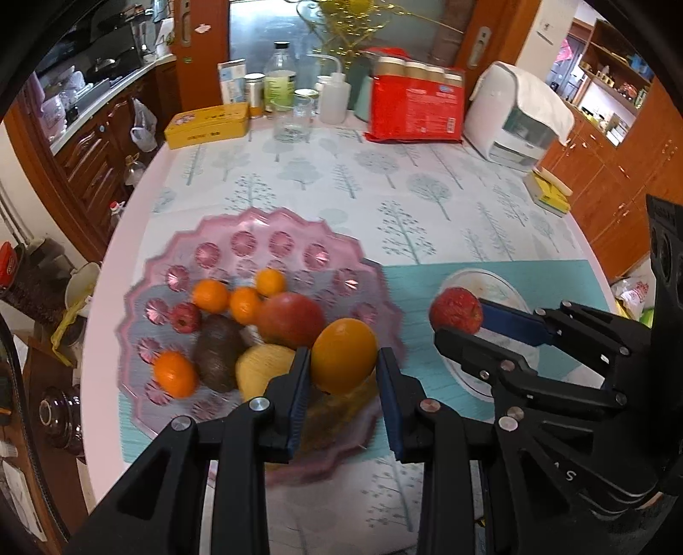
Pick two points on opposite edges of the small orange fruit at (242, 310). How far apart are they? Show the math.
True span ≈ 3.9 cm
Opposite edges: (238, 323), (250, 287)
Span in pixels = √((250 - 238)² + (323 - 287)²) = 38 px
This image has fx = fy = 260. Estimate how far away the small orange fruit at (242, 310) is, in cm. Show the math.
Depth = focal length · true span / span in pixels = 260 · 3.9 / 38 = 26.7 cm
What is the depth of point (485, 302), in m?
0.146
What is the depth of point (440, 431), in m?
0.066
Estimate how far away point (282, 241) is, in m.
0.285
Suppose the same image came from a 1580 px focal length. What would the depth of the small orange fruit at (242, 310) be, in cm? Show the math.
Depth = focal length · true span / span in pixels = 1580 · 3.9 / 38 = 162.2 cm
